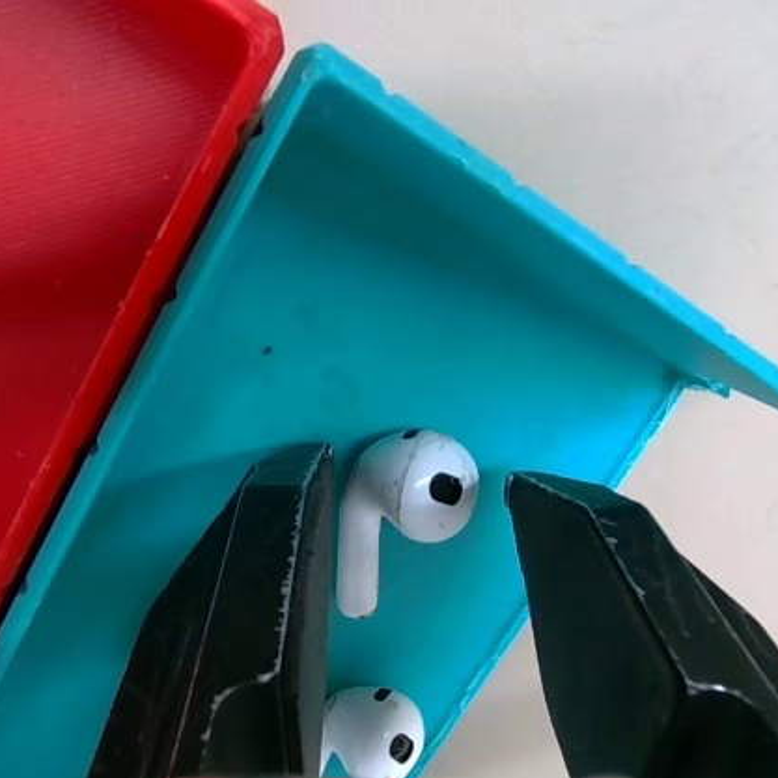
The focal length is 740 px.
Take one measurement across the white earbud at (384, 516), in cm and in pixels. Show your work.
Real span ≈ 2.4 cm
Opposite edges: (338, 560), (459, 447)
Apparent span = √((459 − 338)² + (560 − 447)²) = 166 px
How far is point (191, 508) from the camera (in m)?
0.095
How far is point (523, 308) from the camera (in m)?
0.099
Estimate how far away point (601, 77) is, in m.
0.098
